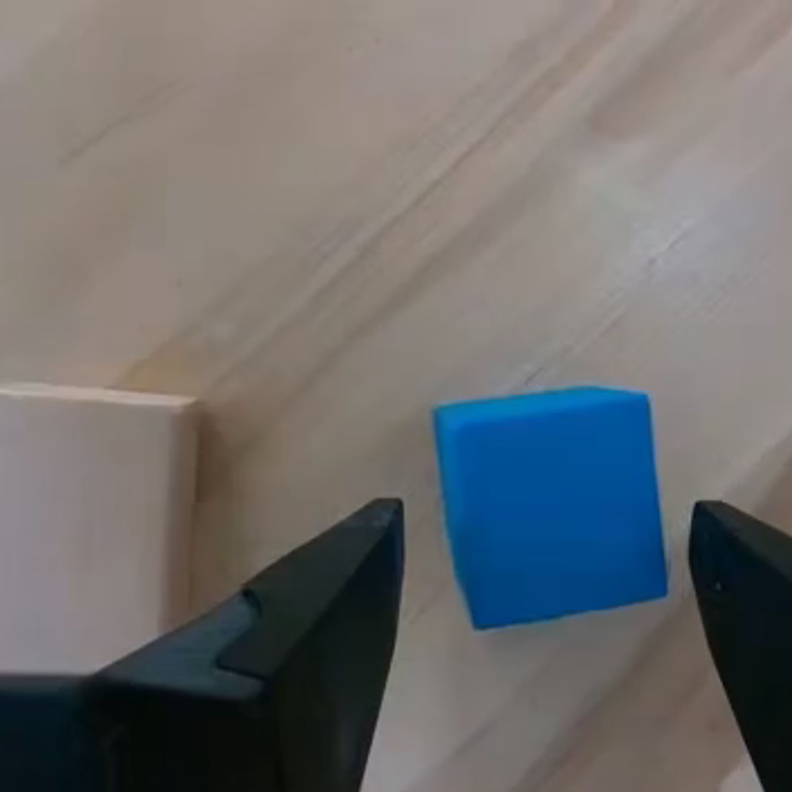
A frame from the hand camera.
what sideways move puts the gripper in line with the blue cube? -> Left: 3 mm.
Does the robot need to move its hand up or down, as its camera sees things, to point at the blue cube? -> Up.
